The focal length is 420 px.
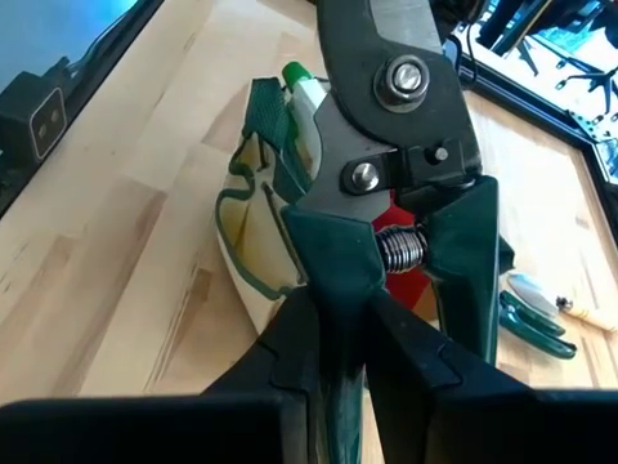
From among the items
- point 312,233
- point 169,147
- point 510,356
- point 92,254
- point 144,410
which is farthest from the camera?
point 510,356

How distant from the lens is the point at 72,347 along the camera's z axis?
26.7cm

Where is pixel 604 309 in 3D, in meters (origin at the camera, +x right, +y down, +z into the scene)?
(0.384, 0.101, 0.541)

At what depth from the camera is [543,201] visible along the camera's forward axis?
0.621 meters

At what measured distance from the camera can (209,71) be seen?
0.453m

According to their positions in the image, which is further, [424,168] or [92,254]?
[92,254]

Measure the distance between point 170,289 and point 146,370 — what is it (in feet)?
0.202

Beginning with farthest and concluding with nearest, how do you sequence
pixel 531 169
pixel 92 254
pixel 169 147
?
pixel 531 169 > pixel 169 147 > pixel 92 254

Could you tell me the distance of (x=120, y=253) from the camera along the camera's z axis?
31.2cm

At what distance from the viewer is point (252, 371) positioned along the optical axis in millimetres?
64

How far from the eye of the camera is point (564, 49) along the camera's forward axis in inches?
119.84

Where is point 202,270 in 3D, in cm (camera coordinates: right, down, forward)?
(-8.5, 3.0, 33.3)

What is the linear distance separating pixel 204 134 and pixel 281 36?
8.79 inches

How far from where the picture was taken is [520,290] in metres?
0.490

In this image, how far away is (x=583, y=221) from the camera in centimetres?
64.2

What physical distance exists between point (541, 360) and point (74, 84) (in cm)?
53.6

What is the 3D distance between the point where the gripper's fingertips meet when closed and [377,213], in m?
0.025

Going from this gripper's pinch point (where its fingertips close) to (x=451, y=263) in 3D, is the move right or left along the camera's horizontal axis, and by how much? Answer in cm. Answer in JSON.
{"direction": "right", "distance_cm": 2.9}

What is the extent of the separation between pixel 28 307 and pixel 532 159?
0.696 meters

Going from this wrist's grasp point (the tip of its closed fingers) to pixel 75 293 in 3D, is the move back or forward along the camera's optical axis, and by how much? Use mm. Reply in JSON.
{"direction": "forward", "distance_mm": 175}

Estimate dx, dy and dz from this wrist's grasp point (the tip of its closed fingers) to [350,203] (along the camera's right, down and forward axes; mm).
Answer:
(1, -26, 1)

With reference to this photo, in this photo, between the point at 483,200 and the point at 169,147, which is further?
the point at 169,147

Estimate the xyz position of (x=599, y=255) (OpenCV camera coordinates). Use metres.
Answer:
(0.423, 0.035, 0.608)

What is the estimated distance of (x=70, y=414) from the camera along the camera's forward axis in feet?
0.114

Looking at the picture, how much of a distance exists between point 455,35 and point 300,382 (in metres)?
0.736

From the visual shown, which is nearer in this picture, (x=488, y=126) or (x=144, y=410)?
(x=144, y=410)
